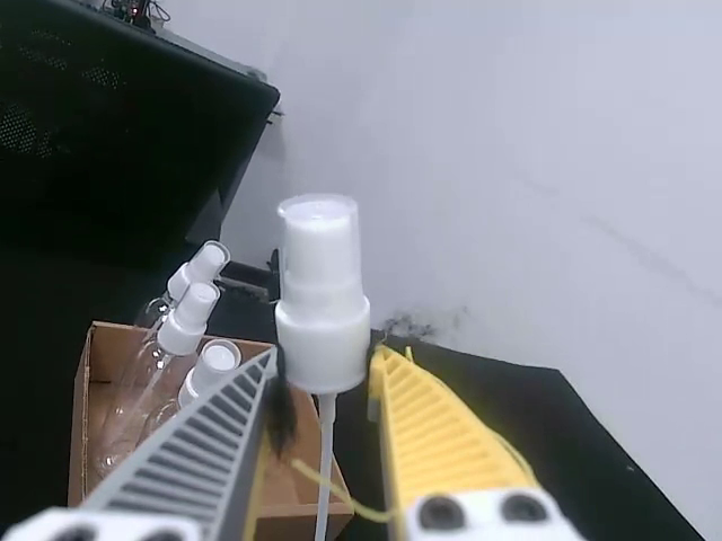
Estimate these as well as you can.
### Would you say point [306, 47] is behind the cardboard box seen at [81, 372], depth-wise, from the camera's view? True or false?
True.

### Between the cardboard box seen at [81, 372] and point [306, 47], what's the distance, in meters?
1.560 meters.

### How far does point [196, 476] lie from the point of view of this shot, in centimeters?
8.7 centimeters.

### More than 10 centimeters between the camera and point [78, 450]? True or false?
True.

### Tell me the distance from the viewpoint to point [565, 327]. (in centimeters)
84.5 centimeters.

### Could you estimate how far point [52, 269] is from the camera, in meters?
0.460 meters.

